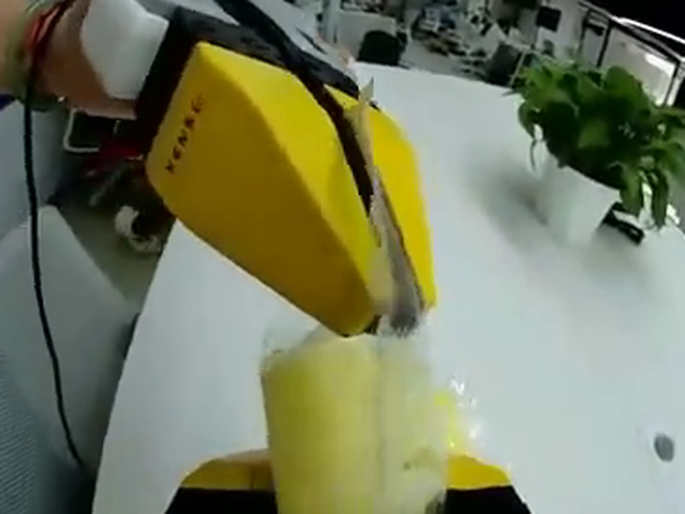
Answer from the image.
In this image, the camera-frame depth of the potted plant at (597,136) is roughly 47.6 cm.
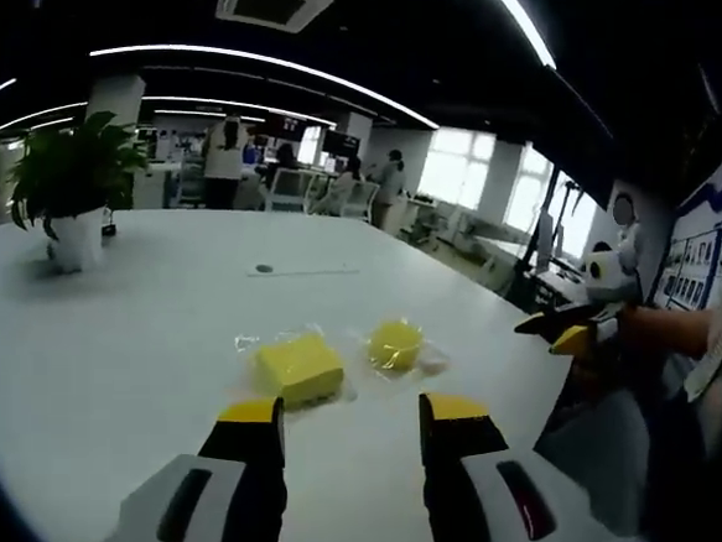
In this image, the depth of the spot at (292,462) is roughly 19.9 cm.
